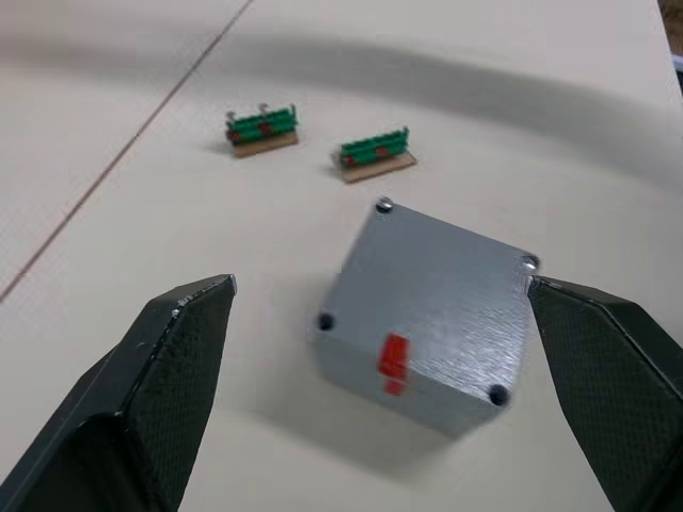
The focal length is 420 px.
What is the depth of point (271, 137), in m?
0.251
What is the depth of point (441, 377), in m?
0.129
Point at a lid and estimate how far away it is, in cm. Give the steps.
Pixel: (432, 300)
Edge pixels: (332, 284), (522, 357)
Span in pixels = √((522 - 332)² + (357 - 284)²) = 204 px
Physical span ≈ 6.7 cm
Depth = focal length × physical span / span in pixels = 420 × 6.7 / 204 = 13.8 cm
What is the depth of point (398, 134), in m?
0.240
